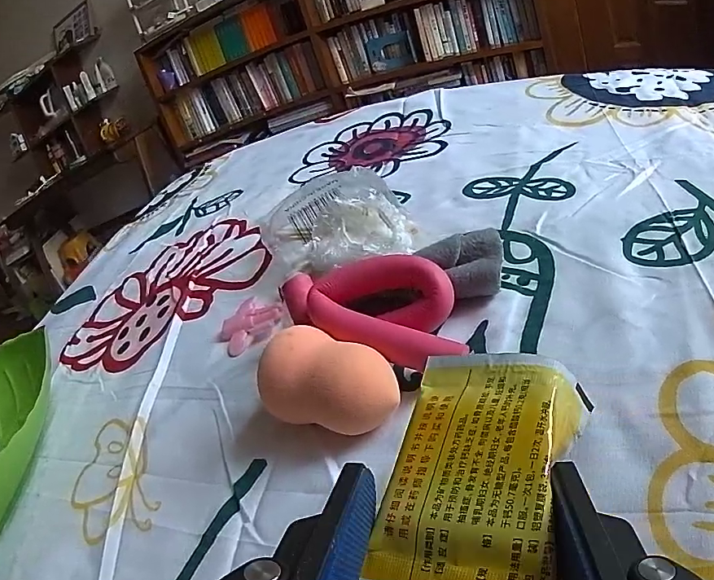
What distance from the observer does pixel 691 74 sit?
358mm

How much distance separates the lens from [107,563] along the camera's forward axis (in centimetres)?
18.1

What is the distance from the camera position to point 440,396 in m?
0.136

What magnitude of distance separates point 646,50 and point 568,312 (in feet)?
6.271

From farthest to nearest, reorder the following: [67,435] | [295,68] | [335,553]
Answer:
[295,68]
[67,435]
[335,553]

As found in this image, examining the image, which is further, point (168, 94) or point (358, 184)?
point (168, 94)

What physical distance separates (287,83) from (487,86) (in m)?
1.635

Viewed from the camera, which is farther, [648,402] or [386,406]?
[386,406]

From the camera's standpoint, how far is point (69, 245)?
2.626 meters

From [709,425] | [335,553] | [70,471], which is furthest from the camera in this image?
[70,471]

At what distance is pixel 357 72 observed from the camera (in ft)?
5.919

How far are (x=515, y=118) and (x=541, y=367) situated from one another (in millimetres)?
310

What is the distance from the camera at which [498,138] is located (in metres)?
0.361

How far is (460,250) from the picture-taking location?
221mm

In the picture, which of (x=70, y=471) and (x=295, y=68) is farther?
(x=295, y=68)

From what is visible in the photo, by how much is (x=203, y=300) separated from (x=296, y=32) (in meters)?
1.774

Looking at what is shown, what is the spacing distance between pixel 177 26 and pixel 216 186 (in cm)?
172.6

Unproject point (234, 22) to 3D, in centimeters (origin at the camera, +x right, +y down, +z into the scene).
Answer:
(-54.7, -108.9, 181.4)

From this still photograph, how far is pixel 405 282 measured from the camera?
0.686ft

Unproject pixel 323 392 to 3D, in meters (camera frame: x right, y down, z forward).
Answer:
(-0.012, 0.036, 0.176)

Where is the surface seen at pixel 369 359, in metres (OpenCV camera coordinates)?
(0.004, 0.025, 0.178)

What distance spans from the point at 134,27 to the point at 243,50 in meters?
0.690

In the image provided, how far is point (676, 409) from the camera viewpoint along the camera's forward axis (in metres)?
0.139
